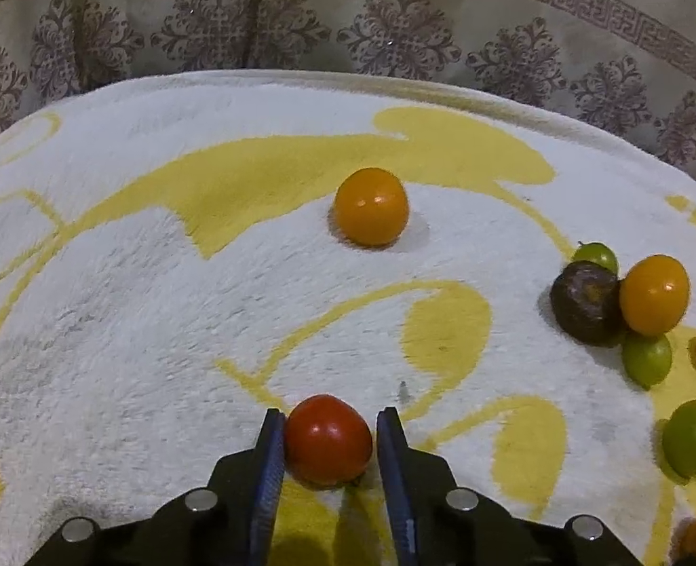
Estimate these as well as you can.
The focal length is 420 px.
3D dist point <598, 228> to point <33, 89>: 55.2 centimetres.
z offset point <76, 14> from point <98, 417>: 19.7 centimetres.
distance between point <144, 263> and point <76, 14>: 38.9 centimetres.
point <598, 228> or point <144, 263> farther away: Point <598, 228>.
more remote of point <24, 330> and point <297, 60>: Point <297, 60>.
point <33, 89> z-depth: 32.2 centimetres.
